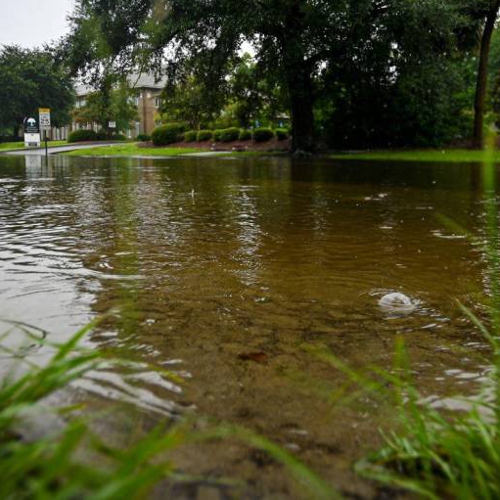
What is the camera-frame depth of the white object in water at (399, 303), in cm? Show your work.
Opposite edges: (377, 301), (415, 304)
True span across the view: about 23.5 cm
Span in the image = sqrt((415 - 377)^2 + (304 - 301)^2) = 38 px
Focal length: about 530 px
Distance from the camera = focal length * true span / span in the image = 530 * 23.5 / 38 = 327.8 cm
